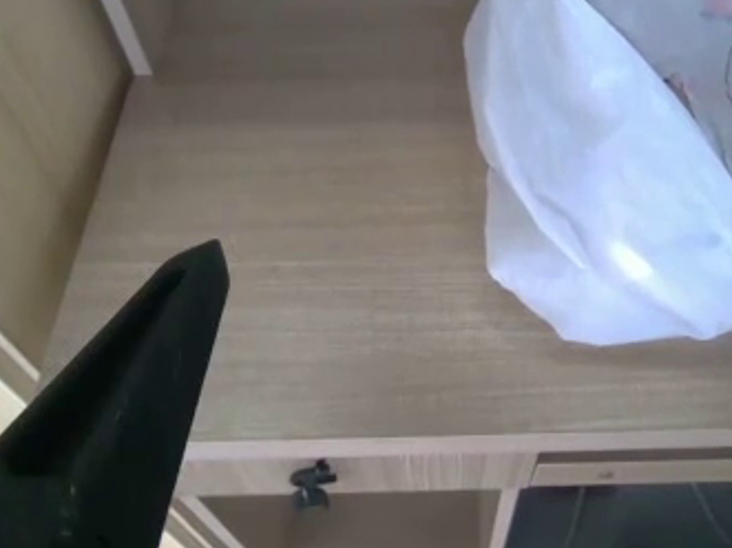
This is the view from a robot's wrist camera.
- What's the camera depth reading for point 253,531? Round it. Reply in plain English.
- Its depth is about 77 centimetres.
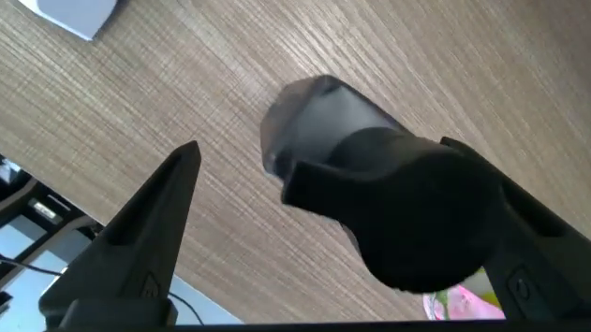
- What's the camera depth reading for point 131,235? Round it. Reply in plain English.
- Its depth is about 8 centimetres.
